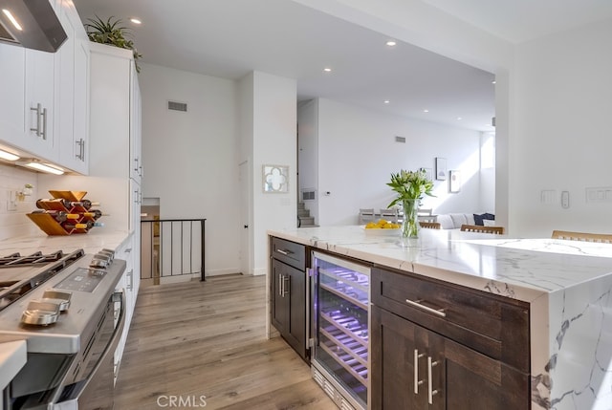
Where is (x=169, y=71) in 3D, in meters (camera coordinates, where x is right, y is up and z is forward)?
(-2.16, 2.12, 4.72)

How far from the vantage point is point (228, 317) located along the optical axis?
2949mm

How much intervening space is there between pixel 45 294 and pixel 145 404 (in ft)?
4.58

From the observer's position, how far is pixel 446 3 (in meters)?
2.78

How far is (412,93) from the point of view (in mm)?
5871

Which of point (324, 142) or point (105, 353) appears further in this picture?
point (324, 142)

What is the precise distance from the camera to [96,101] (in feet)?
8.36

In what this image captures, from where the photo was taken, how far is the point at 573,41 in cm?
306

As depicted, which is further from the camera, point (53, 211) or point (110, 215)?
point (110, 215)

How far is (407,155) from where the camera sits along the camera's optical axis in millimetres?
7605

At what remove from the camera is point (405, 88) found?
5.63 meters

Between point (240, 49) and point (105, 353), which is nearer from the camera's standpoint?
point (105, 353)

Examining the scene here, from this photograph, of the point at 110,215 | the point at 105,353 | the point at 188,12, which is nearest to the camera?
the point at 105,353

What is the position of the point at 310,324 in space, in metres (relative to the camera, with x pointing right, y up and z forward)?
(0.03, -0.77, 1.93)

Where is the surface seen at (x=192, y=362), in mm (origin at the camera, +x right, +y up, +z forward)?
(-807, -1124, 2123)

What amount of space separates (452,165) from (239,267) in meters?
6.66

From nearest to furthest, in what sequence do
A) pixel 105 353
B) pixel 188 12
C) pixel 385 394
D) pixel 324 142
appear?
pixel 105 353 < pixel 385 394 < pixel 188 12 < pixel 324 142

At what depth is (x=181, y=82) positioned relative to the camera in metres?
4.81

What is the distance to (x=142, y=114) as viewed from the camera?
178 inches

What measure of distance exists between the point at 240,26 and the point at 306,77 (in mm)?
1778

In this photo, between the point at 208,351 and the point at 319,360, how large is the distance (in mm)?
941

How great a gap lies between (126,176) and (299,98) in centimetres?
451

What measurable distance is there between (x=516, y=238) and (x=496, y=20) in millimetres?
2421
